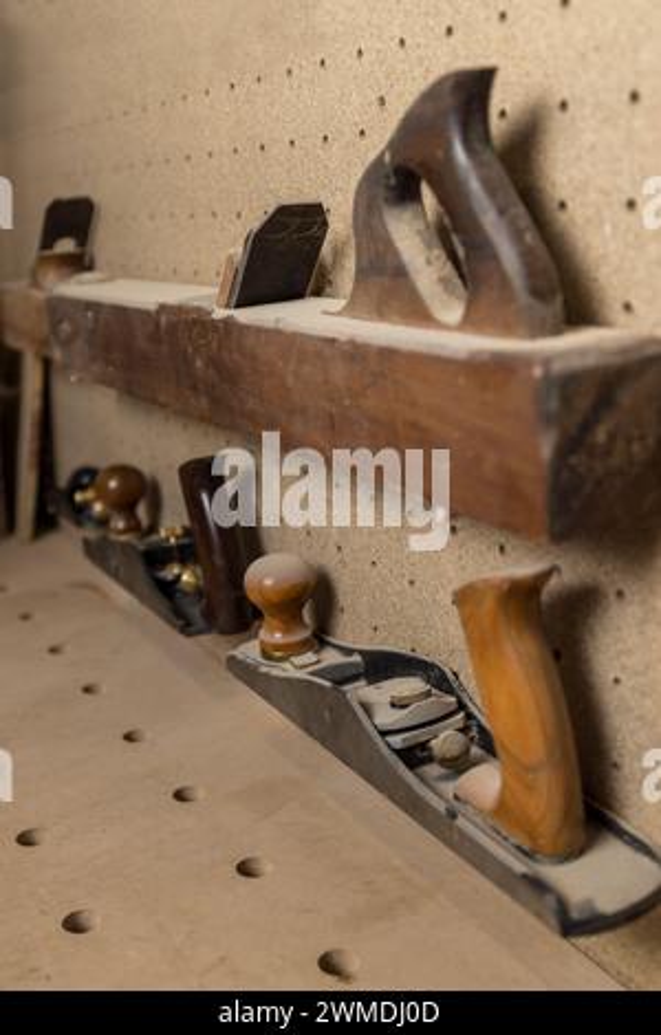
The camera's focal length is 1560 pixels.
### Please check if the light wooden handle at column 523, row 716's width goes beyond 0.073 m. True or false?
False.

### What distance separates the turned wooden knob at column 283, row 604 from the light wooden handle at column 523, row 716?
0.195 m.

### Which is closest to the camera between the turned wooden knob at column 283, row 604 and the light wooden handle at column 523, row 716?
The light wooden handle.

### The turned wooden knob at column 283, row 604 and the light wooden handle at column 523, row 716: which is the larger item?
The light wooden handle.

